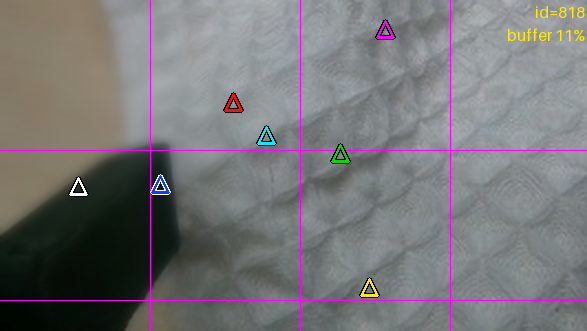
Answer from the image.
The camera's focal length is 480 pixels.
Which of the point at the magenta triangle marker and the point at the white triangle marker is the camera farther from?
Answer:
the point at the magenta triangle marker
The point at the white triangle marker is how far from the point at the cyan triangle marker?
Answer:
3.9 centimeters
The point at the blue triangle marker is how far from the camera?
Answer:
8.4 centimeters
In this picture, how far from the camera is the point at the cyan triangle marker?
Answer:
10.3 centimeters
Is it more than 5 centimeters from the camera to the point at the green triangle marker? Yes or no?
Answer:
yes
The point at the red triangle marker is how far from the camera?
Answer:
10.8 centimeters
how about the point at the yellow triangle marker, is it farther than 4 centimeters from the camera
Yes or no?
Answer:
yes
